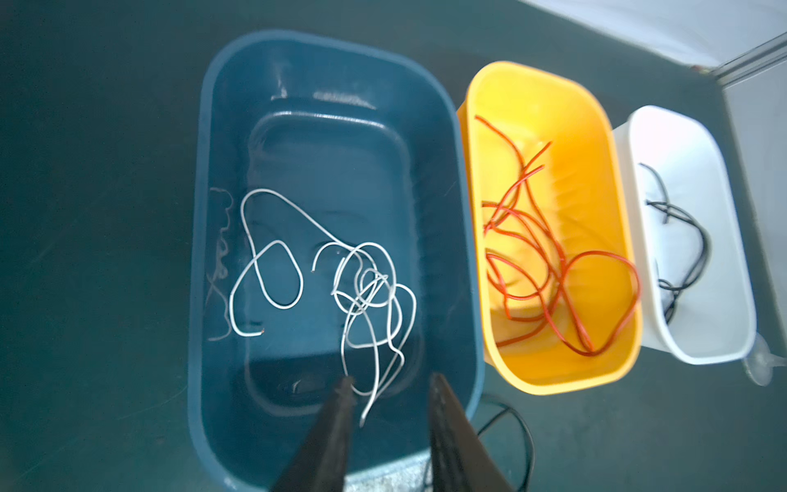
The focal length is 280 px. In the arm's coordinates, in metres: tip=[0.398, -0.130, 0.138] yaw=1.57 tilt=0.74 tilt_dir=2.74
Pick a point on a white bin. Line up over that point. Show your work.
White bin: pixel (709, 333)
Spot straight below the gripper: (330, 342)
Error right in the picture ≈ 0.414 m
Error up in the picture ≈ -0.008 m (measured parallel to the ground, though from here the point appears above the landing spot)
Picture right, in the arm's axes = (cos(yaw), sin(yaw)) = (cos(1.57), sin(1.57)) = (0.001, 1.000)
Picture up, in the arm's axes = (-sin(yaw), cos(yaw)) = (-1.000, 0.001)
Move = error right × picture right + error up × picture up = 0.414 × (0.001, 1.000) + (-0.008) × (-1.000, 0.001) = (0.008, 0.414) m
Target = tip + move = (0.398, -0.130) + (0.008, 0.414) = (0.406, 0.284) m
Distance to move = √(0.008² + 0.414²) = 0.414 m
Already lined up (within 0.02 m)? 0.414 ≥ 0.02, so no
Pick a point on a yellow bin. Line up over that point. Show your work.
Yellow bin: pixel (539, 106)
Spot straight below the gripper: (330, 342)
Error right in the picture ≈ 0.192 m
Error up in the picture ≈ 0.205 m
Picture right, in the arm's axes = (cos(yaw), sin(yaw)) = (cos(1.57), sin(1.57)) = (0.001, 1.000)
Picture up, in the arm's axes = (-sin(yaw), cos(yaw)) = (-1.000, 0.001)
Move = error right × picture right + error up × picture up = 0.192 × (0.001, 1.000) + 0.205 × (-1.000, 0.001) = (-0.205, 0.192) m
Target = tip + move = (0.398, -0.130) + (-0.205, 0.192) = (0.193, 0.062) m
Distance to move = √((-0.205)² + 0.192²) = 0.281 m
Already lined up (within 0.02 m)? 0.281 ≥ 0.02, so no
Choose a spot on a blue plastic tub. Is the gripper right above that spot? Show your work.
Blue plastic tub: pixel (329, 121)
Spot straight below the gripper: (330, 342)
Error right in the picture ≈ -0.009 m
Error up in the picture ≈ 0.166 m
Picture right, in the arm's axes = (cos(yaw), sin(yaw)) = (cos(1.57), sin(1.57)) = (0.001, 1.000)
Picture up, in the arm's axes = (-sin(yaw), cos(yaw)) = (-1.000, 0.001)
Move = error right × picture right + error up × picture up = -0.009 × (0.001, 1.000) + 0.166 × (-1.000, 0.001) = (-0.166, -0.009) m
Target = tip + move = (0.398, -0.130) + (-0.166, -0.009) = (0.232, -0.139) m
Distance to move = √((-0.166)² + (-0.009)²) = 0.166 m
Lined up (within 0.02 m)? 0.166 ≥ 0.02, so no
